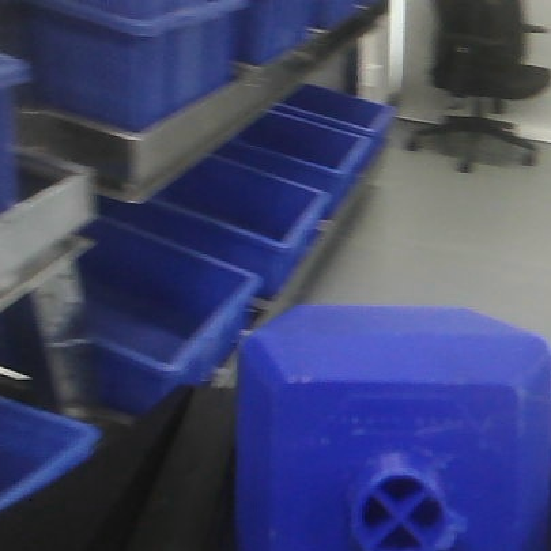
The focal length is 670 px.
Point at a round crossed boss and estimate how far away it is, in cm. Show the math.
Position in the image: (404, 520)
Edges: (358, 543), (441, 496)
Apparent size = sqrt((441 - 358)^2 + (543 - 496)^2) = 95 px
Actual size ≈ 1.2 cm
Distance from the camera = focal length * actual size / apparent size = 670 * 1.2 / 95 = 8.5 cm
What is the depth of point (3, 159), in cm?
64.4
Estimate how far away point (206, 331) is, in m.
1.176
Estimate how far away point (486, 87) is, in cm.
296.4
